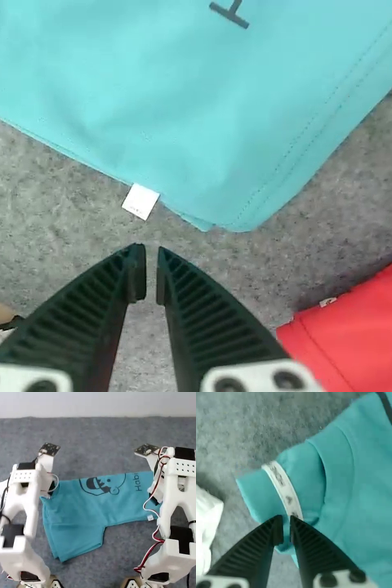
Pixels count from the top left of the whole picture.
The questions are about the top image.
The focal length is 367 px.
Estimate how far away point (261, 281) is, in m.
0.224
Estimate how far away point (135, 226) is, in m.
0.212
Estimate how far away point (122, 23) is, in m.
0.161
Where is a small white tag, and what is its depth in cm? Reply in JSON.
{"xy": [140, 201], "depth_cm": 20.2}
